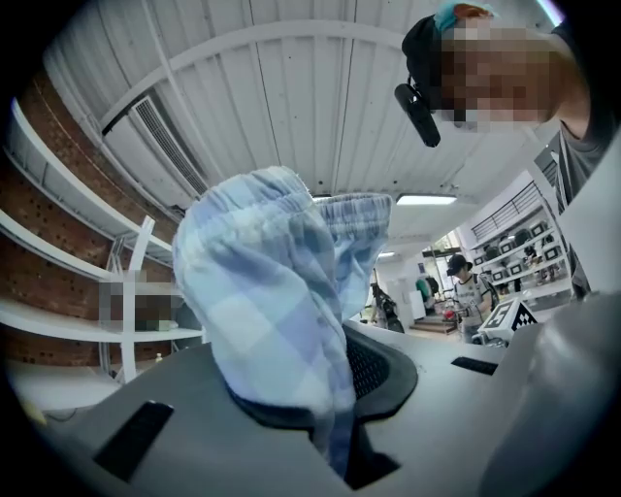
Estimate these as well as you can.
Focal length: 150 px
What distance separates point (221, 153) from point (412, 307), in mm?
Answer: About 6639 millimeters apart.
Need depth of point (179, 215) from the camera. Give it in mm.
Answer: I'd say 1709 millimeters.
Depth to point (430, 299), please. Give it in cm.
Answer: That's 477.1 centimeters.
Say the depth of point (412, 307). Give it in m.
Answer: Maybe 4.659 meters.
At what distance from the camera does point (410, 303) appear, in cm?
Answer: Roughly 474.9 centimeters from the viewpoint.
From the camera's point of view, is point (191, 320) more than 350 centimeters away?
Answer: no
